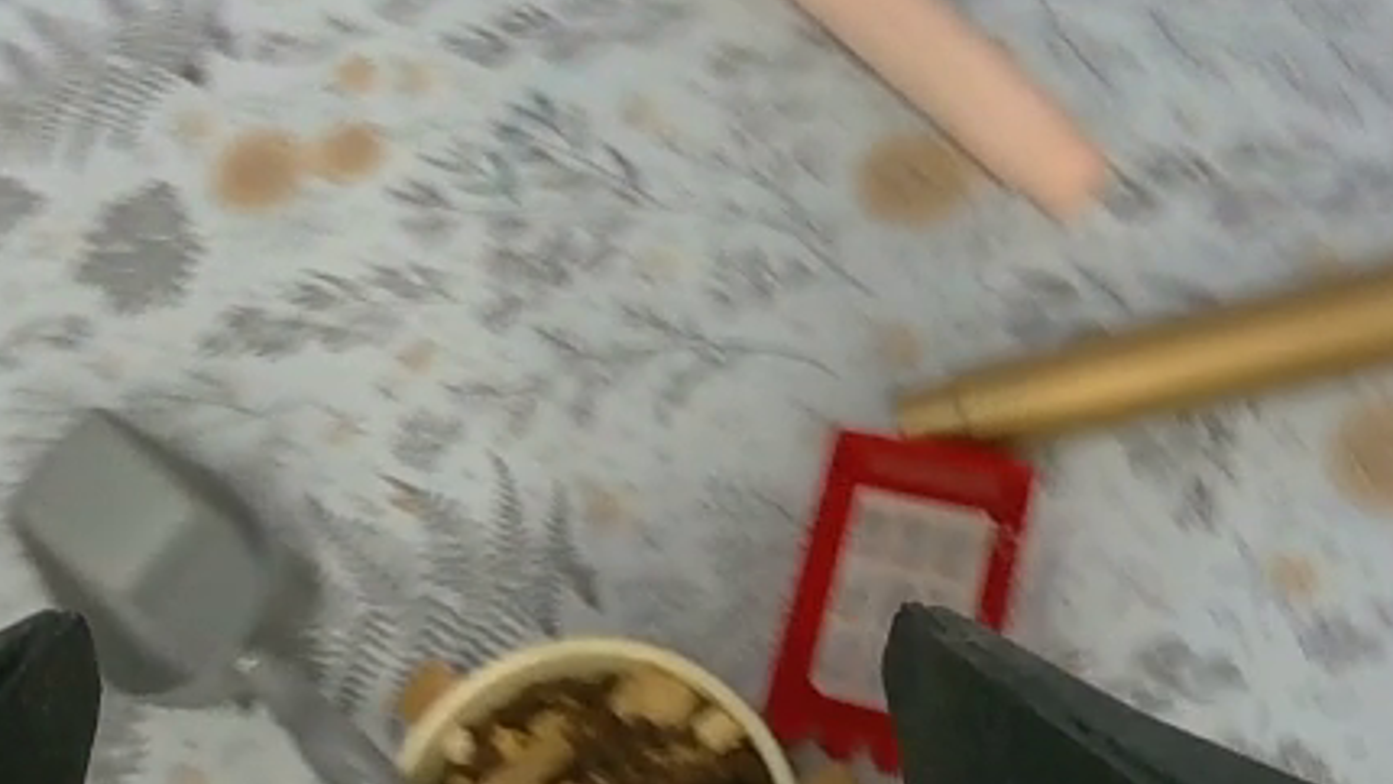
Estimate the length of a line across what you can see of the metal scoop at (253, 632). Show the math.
Physical size ≈ 6.7 cm
Edges: (178, 704), (313, 577)
Size in the image = √((313 − 178)² + (704 − 577)²) = 185 px
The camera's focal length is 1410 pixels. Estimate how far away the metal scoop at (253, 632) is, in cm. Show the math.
Depth = focal length × physical size ÷ size in the image = 1410 × 6.7 ÷ 185 = 51.1 cm
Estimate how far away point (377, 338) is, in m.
0.546
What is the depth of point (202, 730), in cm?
51.0
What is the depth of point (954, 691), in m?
0.130
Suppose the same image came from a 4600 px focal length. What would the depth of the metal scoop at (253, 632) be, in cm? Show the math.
Depth = focal length × physical size ÷ size in the image = 4600 × 6.7 ÷ 185 = 166.6 cm
